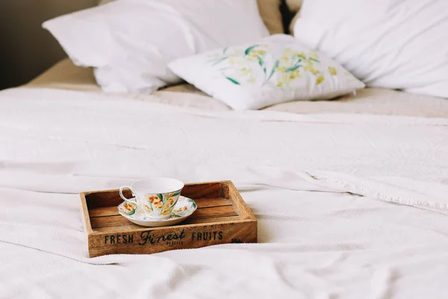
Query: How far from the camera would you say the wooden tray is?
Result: about 1.74 m
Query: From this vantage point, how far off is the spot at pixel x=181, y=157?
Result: about 2.17 m
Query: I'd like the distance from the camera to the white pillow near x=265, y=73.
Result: about 2.72 m
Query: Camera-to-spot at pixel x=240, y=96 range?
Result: about 2.65 m
